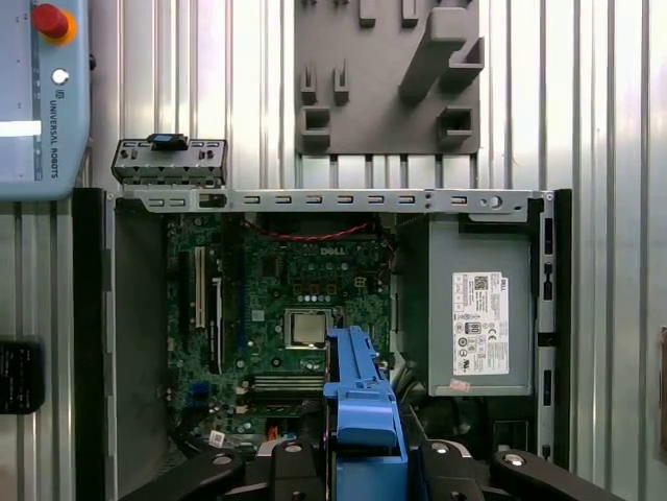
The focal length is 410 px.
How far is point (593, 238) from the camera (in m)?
0.47
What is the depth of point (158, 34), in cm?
46.1
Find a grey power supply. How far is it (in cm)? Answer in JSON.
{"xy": [479, 314], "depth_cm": 31.0}
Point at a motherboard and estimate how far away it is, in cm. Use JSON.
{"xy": [282, 303], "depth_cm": 44.7}
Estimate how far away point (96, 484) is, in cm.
29.3
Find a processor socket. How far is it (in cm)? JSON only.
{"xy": [310, 329], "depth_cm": 44.3}
